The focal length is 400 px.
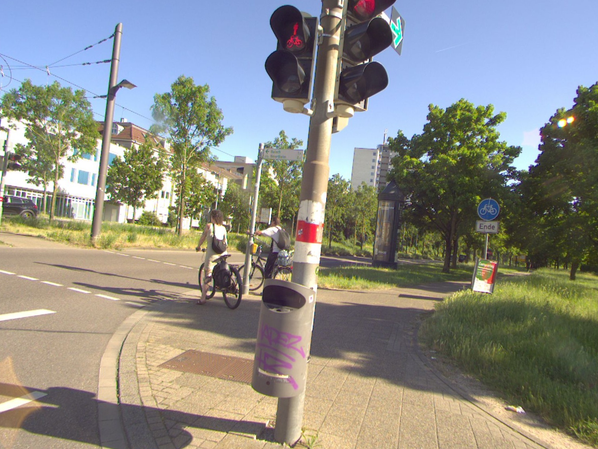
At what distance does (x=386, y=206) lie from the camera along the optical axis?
2283 cm

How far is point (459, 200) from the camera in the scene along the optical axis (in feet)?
71.0

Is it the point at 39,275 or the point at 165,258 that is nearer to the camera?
the point at 39,275

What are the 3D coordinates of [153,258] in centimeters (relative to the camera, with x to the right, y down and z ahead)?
(-535, 125, 1520)

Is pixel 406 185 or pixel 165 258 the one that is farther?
pixel 406 185

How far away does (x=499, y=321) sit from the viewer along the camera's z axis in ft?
23.1

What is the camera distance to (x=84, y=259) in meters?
12.5

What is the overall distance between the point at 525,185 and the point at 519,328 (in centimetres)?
2389

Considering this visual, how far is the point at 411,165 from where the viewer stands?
2252cm

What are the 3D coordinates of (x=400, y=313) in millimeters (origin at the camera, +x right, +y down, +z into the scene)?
(2223, 1870, 8442)

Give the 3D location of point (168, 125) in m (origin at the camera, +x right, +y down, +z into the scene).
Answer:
(-6.05, -4.43, 19.38)

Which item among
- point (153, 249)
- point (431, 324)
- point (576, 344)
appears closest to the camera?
point (576, 344)

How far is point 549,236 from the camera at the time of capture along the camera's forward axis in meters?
22.0

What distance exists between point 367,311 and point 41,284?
634cm

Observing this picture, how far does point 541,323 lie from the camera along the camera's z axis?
23.3 ft

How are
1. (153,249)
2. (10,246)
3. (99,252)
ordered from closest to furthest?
(10,246), (99,252), (153,249)

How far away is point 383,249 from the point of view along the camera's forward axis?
74.4 feet

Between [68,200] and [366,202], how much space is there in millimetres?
38461

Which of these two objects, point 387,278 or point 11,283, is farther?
point 387,278

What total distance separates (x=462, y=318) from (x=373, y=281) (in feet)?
21.1

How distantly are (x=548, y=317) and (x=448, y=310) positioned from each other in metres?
1.95

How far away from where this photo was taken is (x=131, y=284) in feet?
30.1

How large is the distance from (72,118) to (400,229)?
22.0 m
